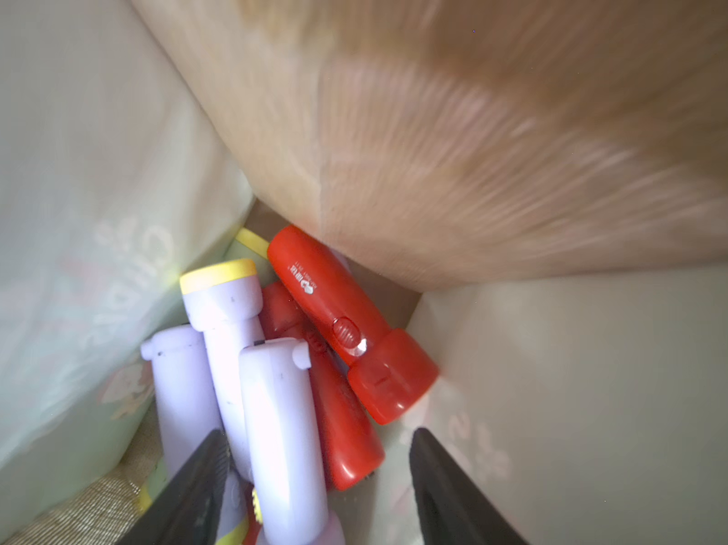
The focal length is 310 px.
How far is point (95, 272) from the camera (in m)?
0.127
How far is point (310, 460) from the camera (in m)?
0.148
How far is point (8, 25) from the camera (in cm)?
7.3
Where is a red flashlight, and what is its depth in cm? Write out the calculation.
Location: (394, 372)
Edges: (274, 237), (414, 402)
Span in pixels = sqrt((414 - 274)**2 + (402 - 237)**2) = 216 px
Actual span ~ 11.6 cm
Depth = focal length * actual span / span in pixels = 310 * 11.6 / 216 = 16.6 cm
